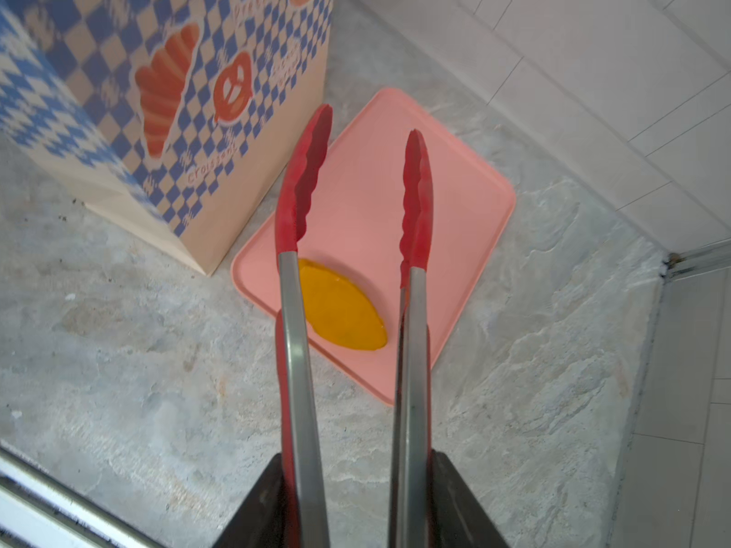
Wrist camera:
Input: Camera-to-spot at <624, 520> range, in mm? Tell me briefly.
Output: Somewhere near 442 mm.
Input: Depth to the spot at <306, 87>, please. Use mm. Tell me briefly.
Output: 367 mm.
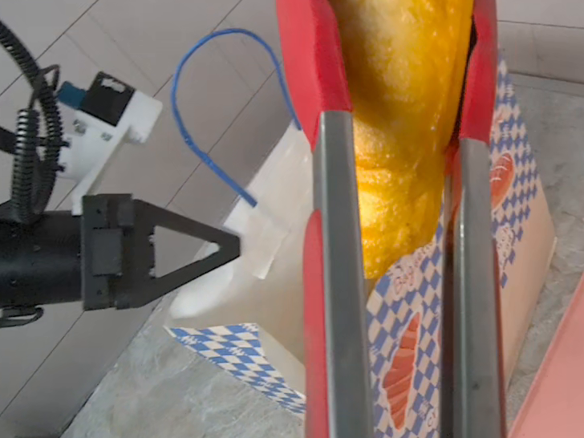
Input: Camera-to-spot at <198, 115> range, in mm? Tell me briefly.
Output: Somewhere near 879 mm.
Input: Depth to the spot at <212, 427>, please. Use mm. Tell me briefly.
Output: 679 mm.
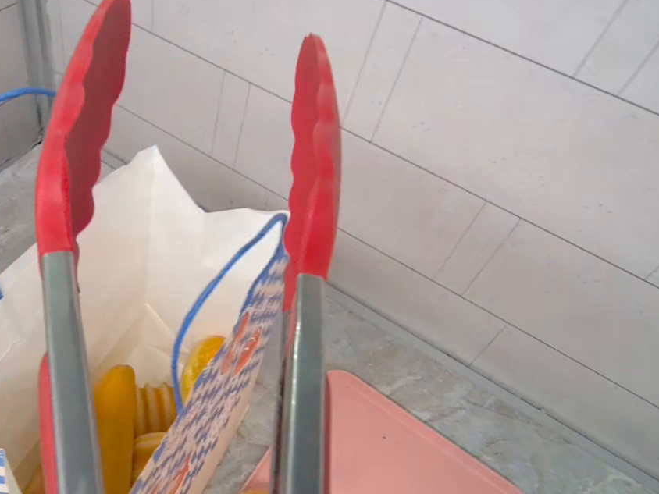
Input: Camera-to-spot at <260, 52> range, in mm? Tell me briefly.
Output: Somewhere near 636 mm.
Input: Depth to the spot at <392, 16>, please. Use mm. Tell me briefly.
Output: 567 mm.
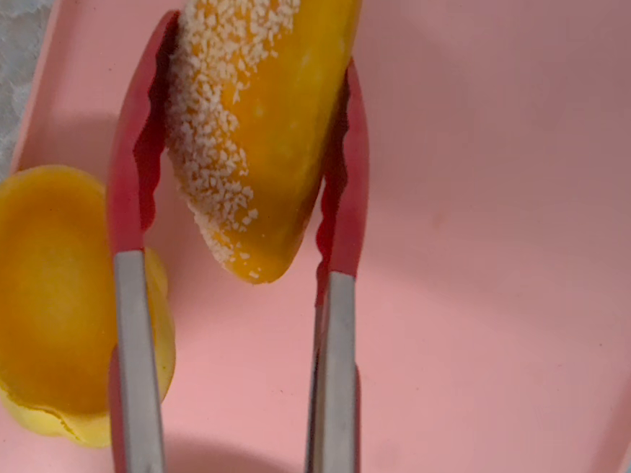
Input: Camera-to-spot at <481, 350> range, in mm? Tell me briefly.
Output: Somewhere near 212 mm.
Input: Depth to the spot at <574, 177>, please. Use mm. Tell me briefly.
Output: 220 mm.
